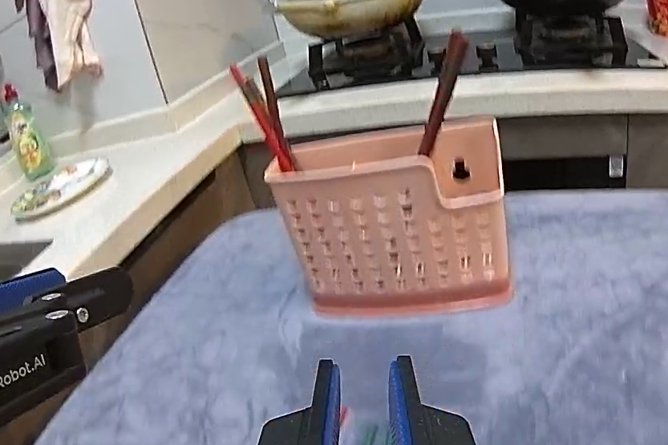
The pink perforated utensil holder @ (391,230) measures 18 centimetres across.
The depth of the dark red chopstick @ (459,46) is 31 centimetres.
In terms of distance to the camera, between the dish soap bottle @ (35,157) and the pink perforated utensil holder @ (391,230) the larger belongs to the dish soap bottle.
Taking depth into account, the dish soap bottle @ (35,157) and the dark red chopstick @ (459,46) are 97 centimetres apart.
